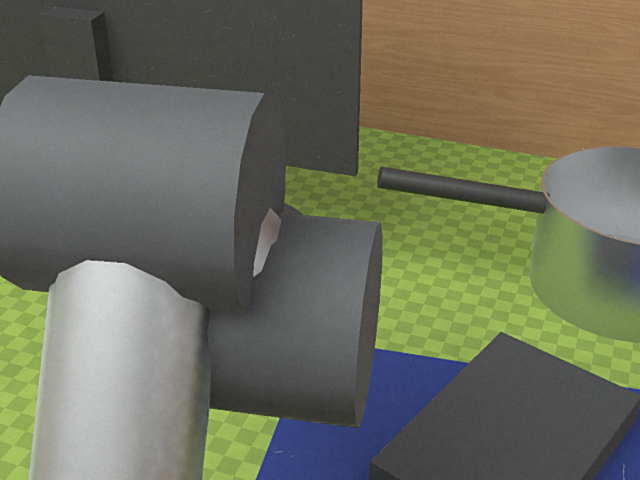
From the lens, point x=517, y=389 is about 0.763 m away.
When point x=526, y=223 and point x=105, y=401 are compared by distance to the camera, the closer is point x=105, y=401.
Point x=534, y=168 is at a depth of 1.157 m.
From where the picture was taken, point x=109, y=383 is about 0.377 m away.
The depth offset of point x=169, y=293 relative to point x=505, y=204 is -0.489 m.
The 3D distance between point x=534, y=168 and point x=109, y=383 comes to 0.879 m.
